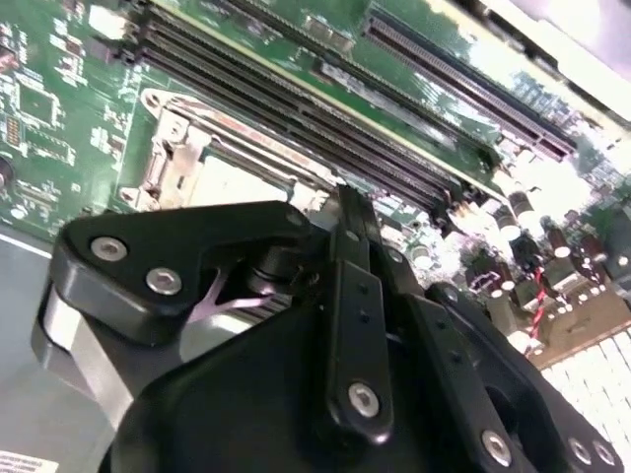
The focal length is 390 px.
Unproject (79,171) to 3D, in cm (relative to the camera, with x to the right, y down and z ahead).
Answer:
(-11.3, -3.0, 18.5)

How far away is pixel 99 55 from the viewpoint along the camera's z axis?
128 mm

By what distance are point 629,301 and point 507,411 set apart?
0.376ft

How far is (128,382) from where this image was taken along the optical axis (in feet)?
0.216

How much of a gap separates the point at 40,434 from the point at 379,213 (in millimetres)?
179

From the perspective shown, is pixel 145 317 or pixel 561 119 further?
pixel 561 119

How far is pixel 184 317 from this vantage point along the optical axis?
0.073 m

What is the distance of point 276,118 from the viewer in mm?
151

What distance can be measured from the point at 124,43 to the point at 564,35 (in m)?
0.130

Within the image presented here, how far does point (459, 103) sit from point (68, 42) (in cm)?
14.8

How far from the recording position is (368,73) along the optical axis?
0.139m

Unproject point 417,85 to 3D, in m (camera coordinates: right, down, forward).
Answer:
(0.037, -0.054, 0.141)

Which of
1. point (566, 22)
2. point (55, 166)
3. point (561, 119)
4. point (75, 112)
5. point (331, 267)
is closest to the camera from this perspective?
point (566, 22)

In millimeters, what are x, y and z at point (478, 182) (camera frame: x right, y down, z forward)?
(54, -17, 127)

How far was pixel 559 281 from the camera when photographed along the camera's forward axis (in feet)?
0.584

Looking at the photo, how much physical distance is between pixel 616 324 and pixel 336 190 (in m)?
0.131

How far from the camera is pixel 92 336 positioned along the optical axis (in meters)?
0.071

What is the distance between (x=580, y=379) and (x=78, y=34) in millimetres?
247

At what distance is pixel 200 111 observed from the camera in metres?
0.156

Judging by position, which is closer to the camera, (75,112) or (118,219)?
(118,219)

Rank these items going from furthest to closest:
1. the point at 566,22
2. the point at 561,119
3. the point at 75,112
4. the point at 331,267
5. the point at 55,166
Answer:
the point at 55,166 > the point at 75,112 > the point at 561,119 > the point at 331,267 > the point at 566,22

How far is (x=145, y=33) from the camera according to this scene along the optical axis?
13.5 cm

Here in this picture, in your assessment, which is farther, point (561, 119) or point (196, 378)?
point (561, 119)
